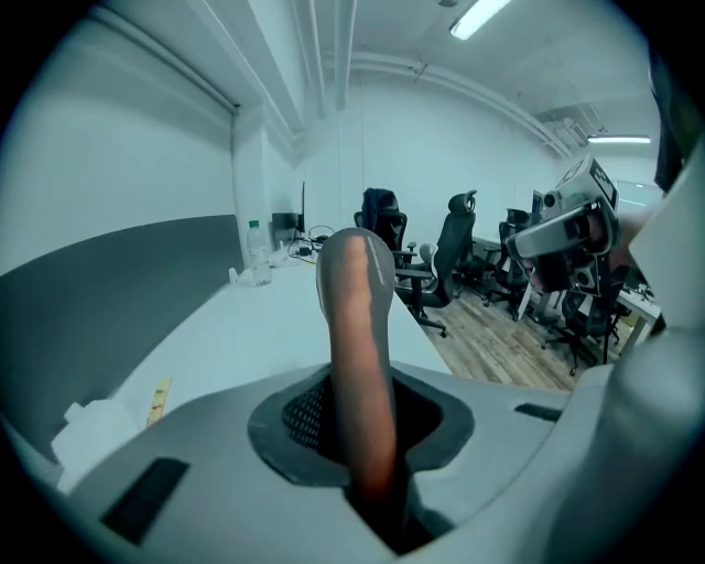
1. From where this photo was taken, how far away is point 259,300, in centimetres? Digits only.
45.7
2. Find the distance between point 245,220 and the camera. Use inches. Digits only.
37.9
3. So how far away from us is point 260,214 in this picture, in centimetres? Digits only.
96.8
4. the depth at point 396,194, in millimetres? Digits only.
1994
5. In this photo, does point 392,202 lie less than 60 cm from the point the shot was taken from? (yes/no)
no
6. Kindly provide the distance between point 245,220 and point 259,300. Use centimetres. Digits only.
81.9
